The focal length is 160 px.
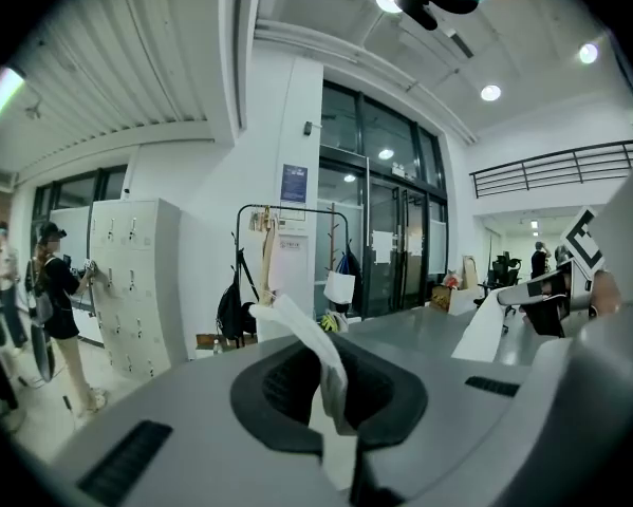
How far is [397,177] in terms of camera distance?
2.671m

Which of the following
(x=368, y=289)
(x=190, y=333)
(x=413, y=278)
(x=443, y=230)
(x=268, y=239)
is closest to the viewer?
(x=268, y=239)

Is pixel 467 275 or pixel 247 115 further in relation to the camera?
pixel 467 275

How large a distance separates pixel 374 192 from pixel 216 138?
8.159ft

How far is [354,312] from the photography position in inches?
102.38

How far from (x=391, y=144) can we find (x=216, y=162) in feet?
11.093

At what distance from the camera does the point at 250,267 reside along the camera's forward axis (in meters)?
1.716

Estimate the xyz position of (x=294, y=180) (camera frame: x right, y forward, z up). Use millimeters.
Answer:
(-270, 1820, 885)

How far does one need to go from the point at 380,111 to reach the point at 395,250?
3236mm

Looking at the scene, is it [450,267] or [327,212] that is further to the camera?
[450,267]

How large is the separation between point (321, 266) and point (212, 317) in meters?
1.557

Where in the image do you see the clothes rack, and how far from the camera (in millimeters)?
(289, 208), 1467 millimeters

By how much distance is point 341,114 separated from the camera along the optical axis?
2519mm

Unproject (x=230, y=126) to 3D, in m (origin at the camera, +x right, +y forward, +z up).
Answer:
(-0.863, 1.243, 1.272)

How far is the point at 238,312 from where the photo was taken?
1.245 metres

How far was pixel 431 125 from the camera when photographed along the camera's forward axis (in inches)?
114.85

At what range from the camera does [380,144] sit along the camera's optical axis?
278.3cm

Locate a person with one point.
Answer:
(55, 303)

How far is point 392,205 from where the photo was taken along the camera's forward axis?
278.1 centimetres
